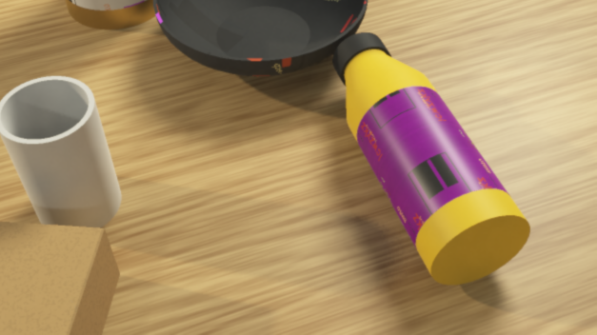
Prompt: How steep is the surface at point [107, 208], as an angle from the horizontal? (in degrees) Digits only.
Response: 89

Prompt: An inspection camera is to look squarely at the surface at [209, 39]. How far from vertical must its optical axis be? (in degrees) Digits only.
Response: 23

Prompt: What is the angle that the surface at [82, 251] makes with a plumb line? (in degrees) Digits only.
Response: 90

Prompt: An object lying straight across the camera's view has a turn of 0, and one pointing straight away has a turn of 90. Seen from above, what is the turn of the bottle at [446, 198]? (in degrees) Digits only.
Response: 71

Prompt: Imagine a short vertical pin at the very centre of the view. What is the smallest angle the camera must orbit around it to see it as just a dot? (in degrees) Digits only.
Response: 42

